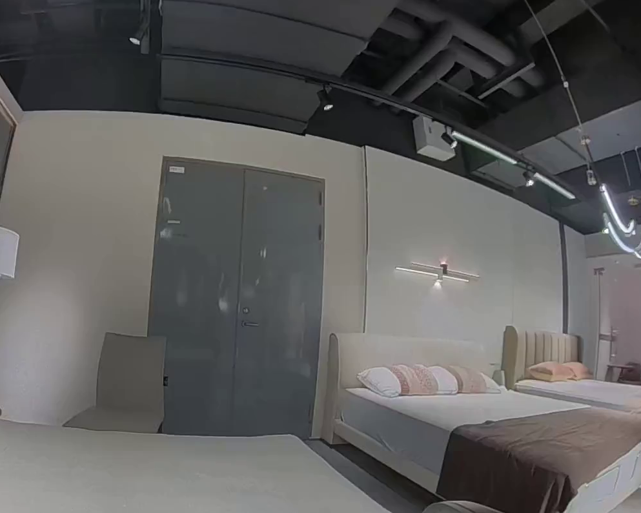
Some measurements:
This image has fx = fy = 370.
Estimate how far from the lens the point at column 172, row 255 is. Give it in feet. 9.1 ft.
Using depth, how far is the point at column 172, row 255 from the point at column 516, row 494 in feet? 9.0 ft.
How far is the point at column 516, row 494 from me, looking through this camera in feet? 3.9 ft.
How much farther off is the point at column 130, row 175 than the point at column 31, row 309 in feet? 1.8 ft.
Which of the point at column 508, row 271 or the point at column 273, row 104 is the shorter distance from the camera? The point at column 273, row 104.
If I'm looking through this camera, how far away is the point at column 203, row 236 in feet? 9.5 ft.
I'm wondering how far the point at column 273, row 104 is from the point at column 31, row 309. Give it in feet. 8.6 ft.
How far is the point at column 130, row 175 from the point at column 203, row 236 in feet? 2.7 ft.
